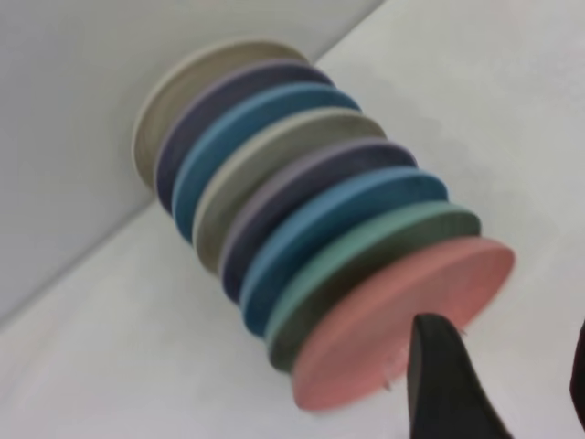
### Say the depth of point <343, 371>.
approx. 41.8 cm

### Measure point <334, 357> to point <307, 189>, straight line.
approx. 11.9 cm

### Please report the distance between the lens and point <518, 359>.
approx. 49.8 cm

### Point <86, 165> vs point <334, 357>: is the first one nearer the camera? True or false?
false

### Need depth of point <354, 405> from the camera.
approx. 51.7 cm

